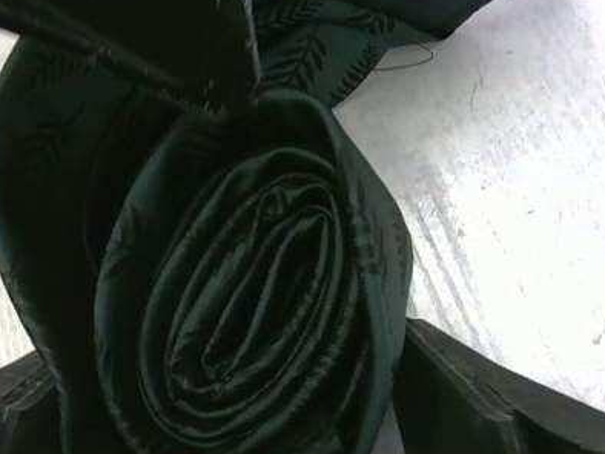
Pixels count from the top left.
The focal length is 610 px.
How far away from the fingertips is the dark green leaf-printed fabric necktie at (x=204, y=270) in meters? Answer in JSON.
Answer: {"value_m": 0.037}
